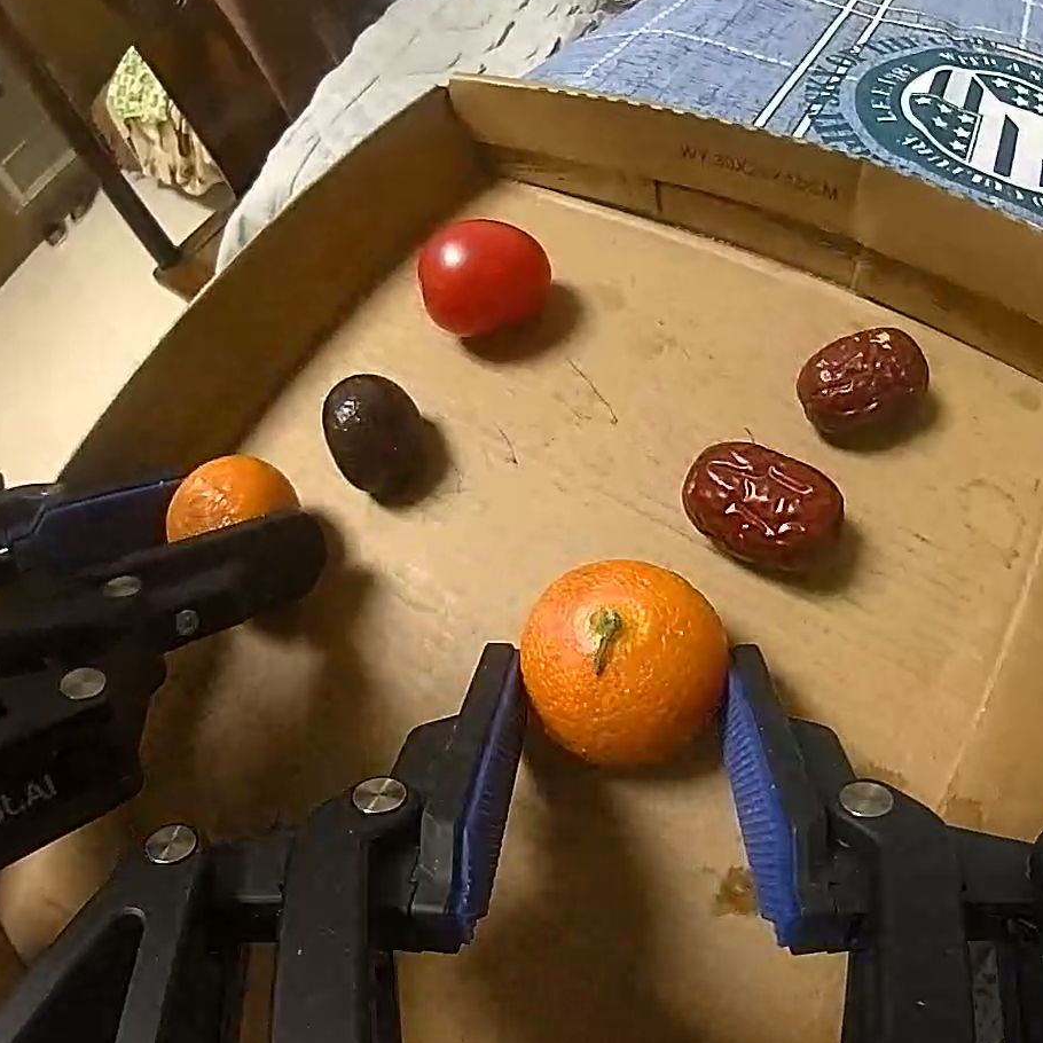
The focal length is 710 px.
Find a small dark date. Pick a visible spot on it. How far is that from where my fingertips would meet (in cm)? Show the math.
Where the fingertips would meet: pixel (617, 676), depth: about 12.9 cm
Small dark date: pixel (774, 510), depth: about 12.3 cm
Ahead = object depth - fingertip depth = 12.3 - 12.9 = -0.6 cm
Right of the fingertips: about 2.8 cm
Down from the fingertips: about -3.1 cm
Total distance = sqrt(ahead^2 + right^2 + down^2) = sqrt((-0.6)^2 + 2.8^2 + (-3.1)^2) = 4.2 cm
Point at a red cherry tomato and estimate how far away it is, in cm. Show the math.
Location: (480, 273)
Edge pixels: (422, 294), (545, 253)
Size in the image = sqrt((545 - 422)^2 + (294 - 253)^2) = 130 px
Actual size: about 3.1 cm
Distance from the camera = focal length * actual size / size in the image = 710 * 3.1 / 130 = 16.9 cm
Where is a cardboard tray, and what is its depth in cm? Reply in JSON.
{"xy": [620, 1038], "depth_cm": 9.6}
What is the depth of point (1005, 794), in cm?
9.2
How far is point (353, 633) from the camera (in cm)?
14.0
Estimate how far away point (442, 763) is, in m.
0.084
